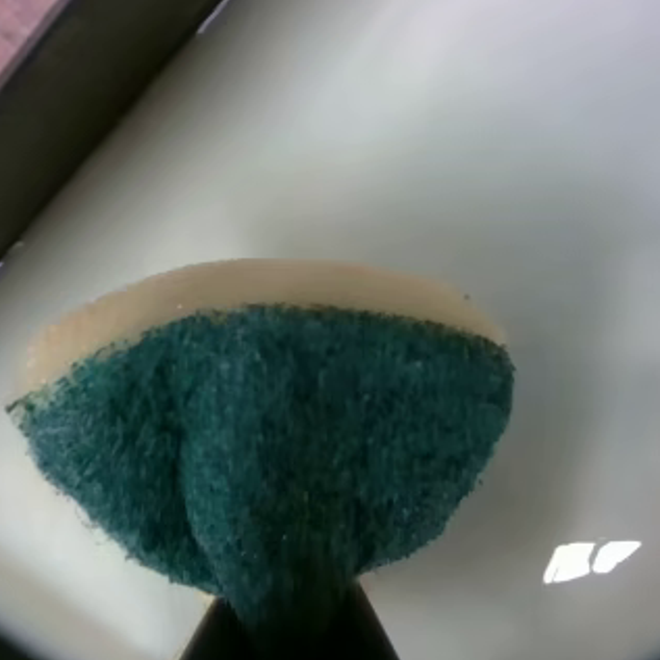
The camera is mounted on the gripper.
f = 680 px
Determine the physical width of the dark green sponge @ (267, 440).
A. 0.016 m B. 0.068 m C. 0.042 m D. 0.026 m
C
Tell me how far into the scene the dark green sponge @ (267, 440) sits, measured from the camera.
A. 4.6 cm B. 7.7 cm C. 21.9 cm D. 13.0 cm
B
